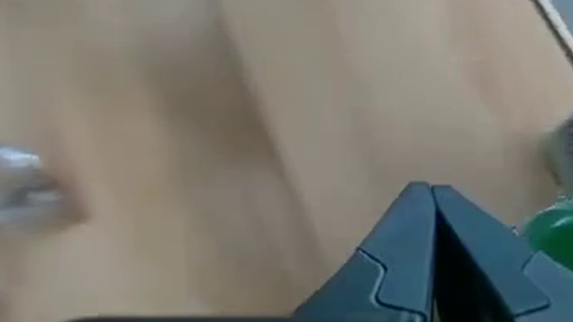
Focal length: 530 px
Operator: What depth does the camera see the surface at x=417, y=0 at? Report lengths in cm. Round it. Say it as you would aloud.
Robot: Thirty-three centimetres.
Operator: What depth does the camera see the surface at x=363, y=46 at? Report lengths in cm. Round it. Say it as you would aloud.
Robot: Thirty-two centimetres.
Operator: What depth does the camera see the surface at x=62, y=111 at? Report lengths in cm. Round it. Say it as you would aloud.
Robot: Thirty-seven centimetres.
Operator: What depth does the camera see the surface at x=503, y=242 at? Report lengths in cm. Round it. Say it as you would aloud.
Robot: Seven centimetres.
Operator: What depth does the camera see the surface at x=279, y=211 at? Report lengths in cm. Round it. Say it as you would aloud.
Robot: Thirty-four centimetres.
Operator: What depth does the camera see the surface at x=270, y=311 at? Report lengths in cm. Round it. Say it as you would aloud.
Robot: Thirty-three centimetres.
Operator: Are the camera and the surface at x=439, y=54 less than 40 centimetres apart? Return a boolean.
Robot: True
Operator: What distance is there between the surface at x=279, y=211 and the surface at x=363, y=46? Report lengths in cm. Round it. Say it as you would aloud.
Robot: Twelve centimetres.
